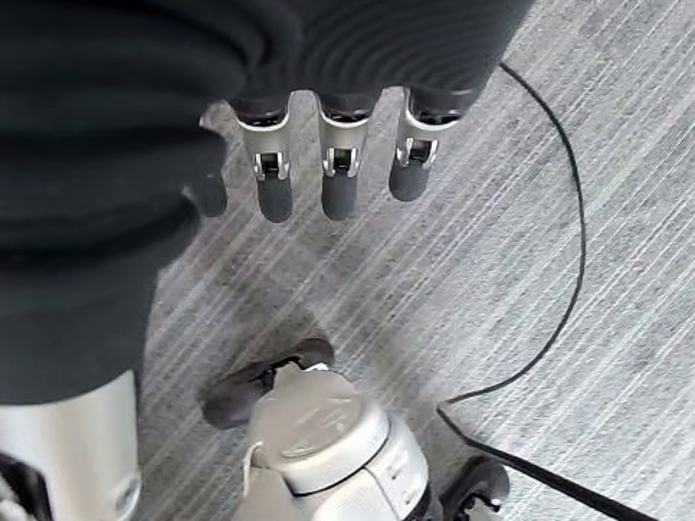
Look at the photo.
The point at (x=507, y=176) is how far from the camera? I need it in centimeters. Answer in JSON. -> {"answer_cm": 61.3}
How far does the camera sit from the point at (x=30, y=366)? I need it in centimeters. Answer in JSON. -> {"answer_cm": 5.6}
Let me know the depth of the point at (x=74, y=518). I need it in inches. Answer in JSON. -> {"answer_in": 2.9}
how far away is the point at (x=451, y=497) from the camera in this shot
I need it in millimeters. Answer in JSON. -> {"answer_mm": 616}
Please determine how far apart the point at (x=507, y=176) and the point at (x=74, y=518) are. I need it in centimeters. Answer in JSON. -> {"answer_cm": 61.3}
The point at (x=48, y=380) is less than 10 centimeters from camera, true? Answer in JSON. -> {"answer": true}
